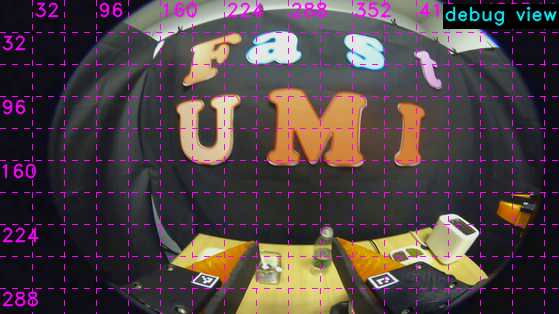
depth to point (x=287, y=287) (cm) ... 30.9
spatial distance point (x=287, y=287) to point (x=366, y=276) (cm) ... 39.8
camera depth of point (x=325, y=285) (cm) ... 30.4
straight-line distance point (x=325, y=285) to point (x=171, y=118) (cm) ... 81.2
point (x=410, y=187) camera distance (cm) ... 47.6
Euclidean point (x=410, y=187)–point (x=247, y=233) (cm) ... 68.2
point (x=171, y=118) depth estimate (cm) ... 53.5
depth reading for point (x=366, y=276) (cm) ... 6.4
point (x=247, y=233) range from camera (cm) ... 60.7
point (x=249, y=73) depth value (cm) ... 46.8
